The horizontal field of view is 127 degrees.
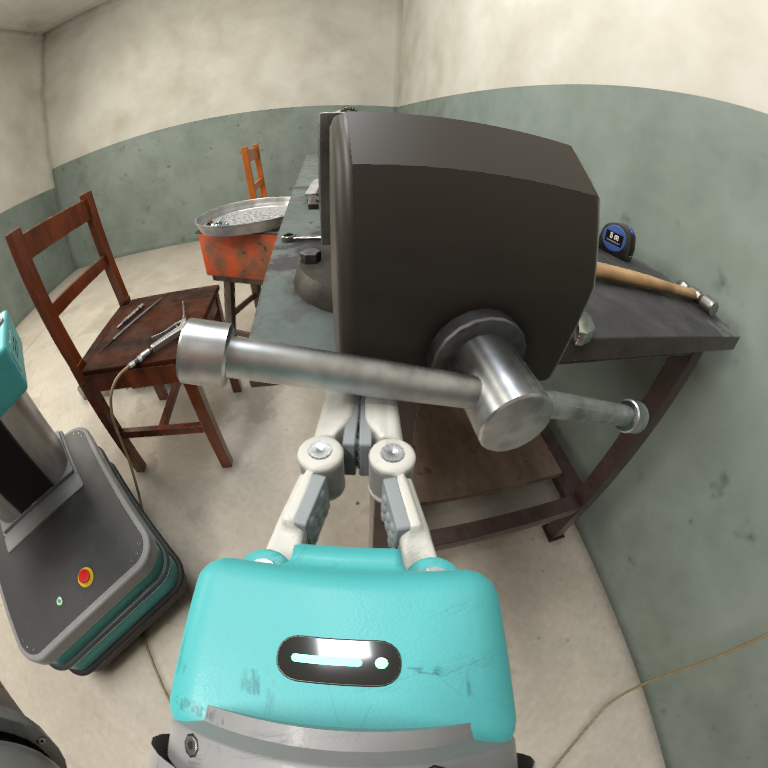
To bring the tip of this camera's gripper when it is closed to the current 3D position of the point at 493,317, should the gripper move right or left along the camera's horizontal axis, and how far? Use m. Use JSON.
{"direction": "right", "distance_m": 0.050}

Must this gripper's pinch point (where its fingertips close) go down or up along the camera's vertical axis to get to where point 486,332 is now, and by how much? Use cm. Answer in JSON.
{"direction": "up", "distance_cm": 2.9}

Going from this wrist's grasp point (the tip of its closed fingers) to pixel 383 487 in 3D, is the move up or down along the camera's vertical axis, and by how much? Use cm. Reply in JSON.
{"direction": "down", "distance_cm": 1.8}

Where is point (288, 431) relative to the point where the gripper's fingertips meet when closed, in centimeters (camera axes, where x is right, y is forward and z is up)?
(-32.0, 103.4, -15.4)

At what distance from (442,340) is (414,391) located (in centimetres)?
3.4

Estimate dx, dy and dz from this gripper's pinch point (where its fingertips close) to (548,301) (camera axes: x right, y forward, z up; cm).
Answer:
(7.8, 1.5, 4.4)

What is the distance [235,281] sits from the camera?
1.221 m

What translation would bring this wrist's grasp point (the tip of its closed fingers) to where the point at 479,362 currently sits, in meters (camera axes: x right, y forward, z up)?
(0.043, 0.003, 0.017)

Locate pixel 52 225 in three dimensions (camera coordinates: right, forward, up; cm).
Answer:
(-85.9, 53.4, 41.1)

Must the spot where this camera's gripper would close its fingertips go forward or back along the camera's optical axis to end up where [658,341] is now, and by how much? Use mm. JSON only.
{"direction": "forward", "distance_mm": 196}

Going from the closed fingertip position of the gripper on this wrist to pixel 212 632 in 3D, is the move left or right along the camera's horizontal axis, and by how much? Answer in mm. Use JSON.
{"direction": "left", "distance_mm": 20}

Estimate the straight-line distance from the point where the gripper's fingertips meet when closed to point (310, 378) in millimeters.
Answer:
28

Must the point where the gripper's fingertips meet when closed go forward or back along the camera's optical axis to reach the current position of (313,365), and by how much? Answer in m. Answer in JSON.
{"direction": "back", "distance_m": 0.024}

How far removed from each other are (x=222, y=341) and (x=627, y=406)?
189 mm

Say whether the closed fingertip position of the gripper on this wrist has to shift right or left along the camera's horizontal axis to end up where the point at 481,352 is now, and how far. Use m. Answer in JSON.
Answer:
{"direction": "right", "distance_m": 0.044}

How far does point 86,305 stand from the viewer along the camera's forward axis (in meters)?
1.875

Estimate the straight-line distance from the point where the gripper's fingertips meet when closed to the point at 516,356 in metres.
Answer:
0.061

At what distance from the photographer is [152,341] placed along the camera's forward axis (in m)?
0.767

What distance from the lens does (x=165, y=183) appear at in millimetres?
2319
